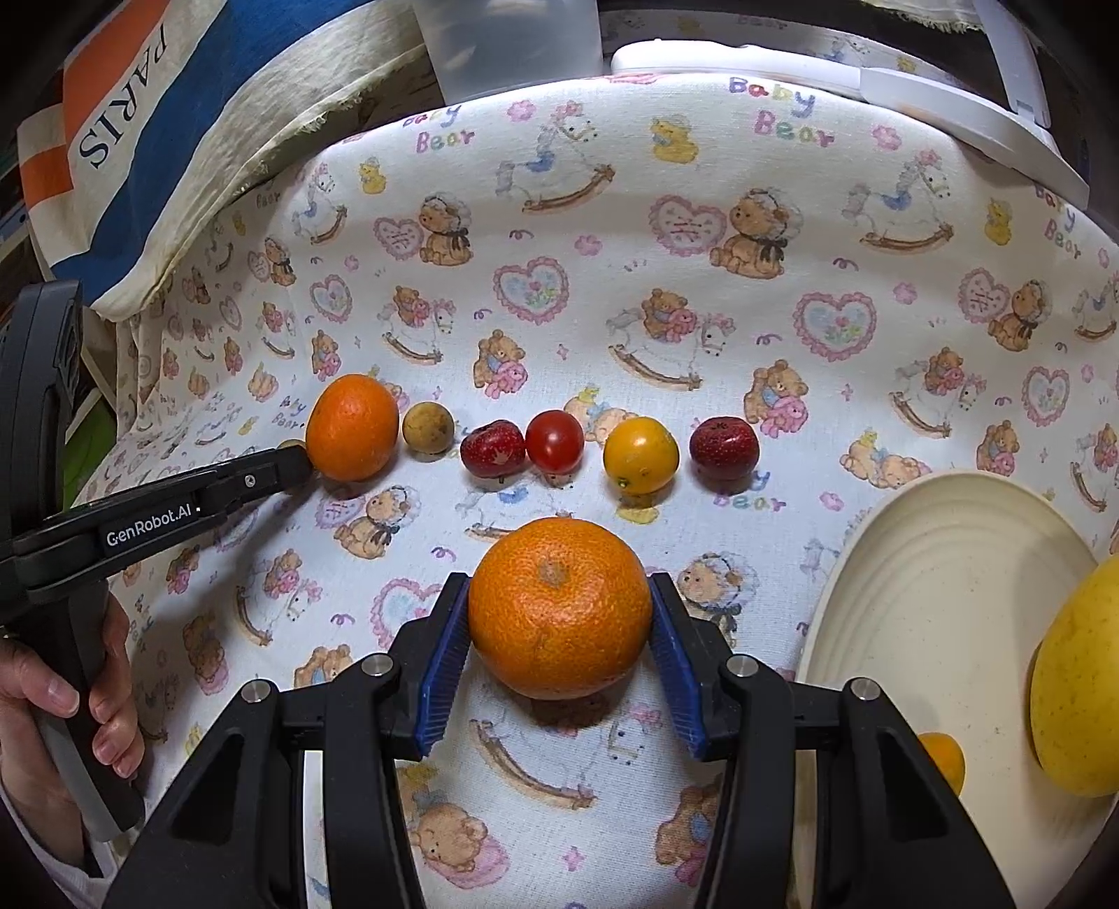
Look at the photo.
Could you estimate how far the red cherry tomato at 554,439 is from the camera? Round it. 0.17 meters from the camera.
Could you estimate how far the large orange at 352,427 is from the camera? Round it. 0.16 meters from the camera.
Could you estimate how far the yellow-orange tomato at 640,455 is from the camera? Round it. 0.15 meters from the camera.
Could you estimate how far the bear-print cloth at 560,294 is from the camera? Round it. 0.18 meters from the camera.
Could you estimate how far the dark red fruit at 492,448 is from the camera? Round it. 0.16 meters from the camera.
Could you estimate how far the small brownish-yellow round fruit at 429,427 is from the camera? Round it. 0.18 meters from the camera.
